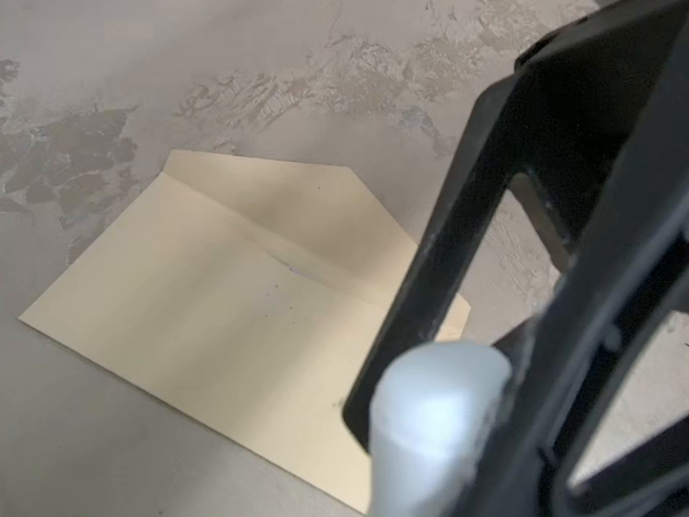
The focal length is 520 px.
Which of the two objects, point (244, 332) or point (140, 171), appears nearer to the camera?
point (244, 332)

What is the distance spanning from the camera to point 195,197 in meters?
0.362

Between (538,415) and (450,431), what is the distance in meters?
0.011

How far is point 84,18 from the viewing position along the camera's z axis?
43.2 cm

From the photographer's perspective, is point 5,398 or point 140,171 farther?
point 140,171

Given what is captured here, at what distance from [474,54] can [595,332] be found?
17.20 inches

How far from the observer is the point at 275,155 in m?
0.382

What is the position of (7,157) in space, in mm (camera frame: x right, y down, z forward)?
(-206, -62, 371)

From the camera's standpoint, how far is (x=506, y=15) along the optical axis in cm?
47.4

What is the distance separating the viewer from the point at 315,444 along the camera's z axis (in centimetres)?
29.3

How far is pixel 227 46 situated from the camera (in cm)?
42.9

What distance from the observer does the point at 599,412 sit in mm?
62

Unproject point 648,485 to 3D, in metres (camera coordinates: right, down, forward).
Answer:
(0.040, 0.028, 0.064)

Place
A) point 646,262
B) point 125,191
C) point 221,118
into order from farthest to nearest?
point 221,118, point 125,191, point 646,262

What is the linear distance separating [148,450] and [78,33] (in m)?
0.298

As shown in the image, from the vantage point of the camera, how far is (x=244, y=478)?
28.7 cm

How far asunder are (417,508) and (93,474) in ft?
0.865

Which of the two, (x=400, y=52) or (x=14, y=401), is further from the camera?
(x=400, y=52)

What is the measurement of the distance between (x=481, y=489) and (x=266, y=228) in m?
0.302

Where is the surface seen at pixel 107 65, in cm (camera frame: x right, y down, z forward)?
(-16.7, -13.3, 41.1)

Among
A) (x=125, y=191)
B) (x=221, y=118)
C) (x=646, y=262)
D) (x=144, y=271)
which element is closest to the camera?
(x=646, y=262)

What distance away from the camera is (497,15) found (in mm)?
473

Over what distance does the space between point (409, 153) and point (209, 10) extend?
206mm
